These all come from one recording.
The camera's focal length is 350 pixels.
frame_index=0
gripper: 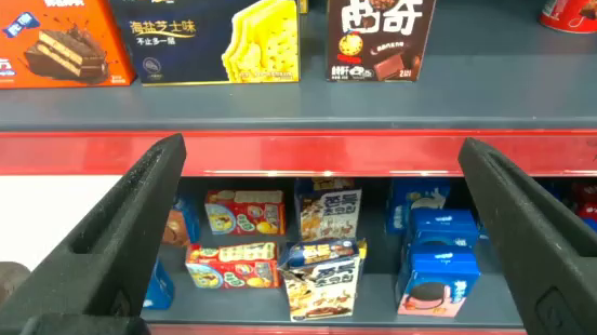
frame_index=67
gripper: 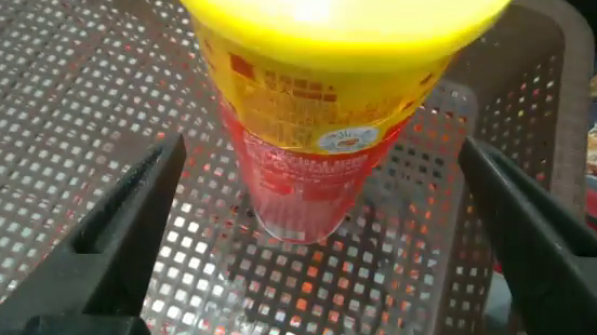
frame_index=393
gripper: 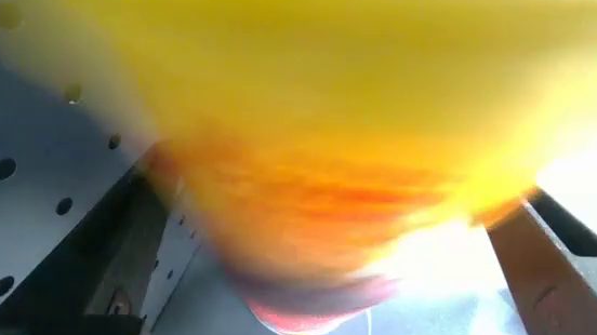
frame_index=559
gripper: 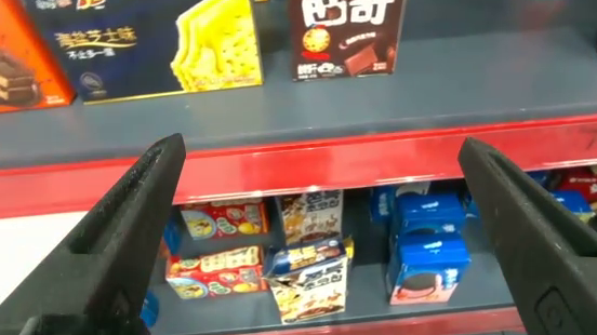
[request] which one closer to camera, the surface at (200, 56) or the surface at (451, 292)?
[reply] surface at (200, 56)
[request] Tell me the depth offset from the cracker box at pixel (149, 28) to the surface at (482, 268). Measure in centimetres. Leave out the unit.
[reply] 35.3
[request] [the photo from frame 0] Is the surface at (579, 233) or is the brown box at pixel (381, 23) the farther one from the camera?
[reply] brown box at pixel (381, 23)
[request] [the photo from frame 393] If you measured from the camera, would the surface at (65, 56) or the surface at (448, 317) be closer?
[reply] surface at (65, 56)
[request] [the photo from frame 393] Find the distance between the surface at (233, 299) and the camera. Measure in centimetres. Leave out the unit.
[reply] 19.6
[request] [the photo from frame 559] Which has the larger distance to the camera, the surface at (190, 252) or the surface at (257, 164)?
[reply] surface at (190, 252)
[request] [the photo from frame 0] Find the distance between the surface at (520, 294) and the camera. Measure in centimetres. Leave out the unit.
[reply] 9.3
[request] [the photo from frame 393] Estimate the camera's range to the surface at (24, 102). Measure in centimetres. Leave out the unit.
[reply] 7.9
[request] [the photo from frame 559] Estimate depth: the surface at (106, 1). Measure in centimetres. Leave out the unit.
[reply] 24.7
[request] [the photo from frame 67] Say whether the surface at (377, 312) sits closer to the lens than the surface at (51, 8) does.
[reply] Yes
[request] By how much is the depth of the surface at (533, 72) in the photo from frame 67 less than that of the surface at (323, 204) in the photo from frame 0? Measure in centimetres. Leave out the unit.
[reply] 31.2
